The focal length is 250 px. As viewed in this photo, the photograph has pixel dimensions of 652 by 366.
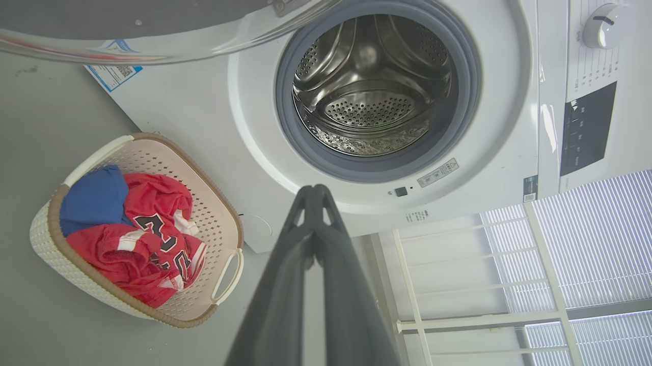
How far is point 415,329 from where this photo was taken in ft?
6.940

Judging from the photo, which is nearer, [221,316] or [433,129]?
[433,129]

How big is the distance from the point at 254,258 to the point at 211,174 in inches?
13.46

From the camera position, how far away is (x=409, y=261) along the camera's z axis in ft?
7.117

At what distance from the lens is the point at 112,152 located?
36.1cm

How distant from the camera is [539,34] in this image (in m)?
0.331

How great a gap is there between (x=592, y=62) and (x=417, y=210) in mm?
375

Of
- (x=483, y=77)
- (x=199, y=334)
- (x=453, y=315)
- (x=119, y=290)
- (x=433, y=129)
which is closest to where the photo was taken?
(x=119, y=290)

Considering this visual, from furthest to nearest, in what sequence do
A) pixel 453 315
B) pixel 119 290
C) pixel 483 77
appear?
pixel 453 315 > pixel 483 77 > pixel 119 290

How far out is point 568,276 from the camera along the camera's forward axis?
1.764m

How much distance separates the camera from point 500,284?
1.922m

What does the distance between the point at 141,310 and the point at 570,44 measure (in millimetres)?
714

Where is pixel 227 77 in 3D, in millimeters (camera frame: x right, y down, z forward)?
(-164, -171, 424)

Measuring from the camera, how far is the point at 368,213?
576 mm

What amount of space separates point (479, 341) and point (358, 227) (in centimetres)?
216.5

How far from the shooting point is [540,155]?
43.4 cm

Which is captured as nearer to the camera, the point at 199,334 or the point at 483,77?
the point at 483,77

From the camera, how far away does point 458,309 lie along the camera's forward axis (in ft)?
6.651

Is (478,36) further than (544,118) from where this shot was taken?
No

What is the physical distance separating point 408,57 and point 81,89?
77.0 centimetres

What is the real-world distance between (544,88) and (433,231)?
1883 millimetres

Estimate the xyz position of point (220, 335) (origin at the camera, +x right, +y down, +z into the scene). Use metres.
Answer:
(-0.250, 0.387, 0.599)

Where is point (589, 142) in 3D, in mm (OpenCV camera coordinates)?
(475, -62, 418)
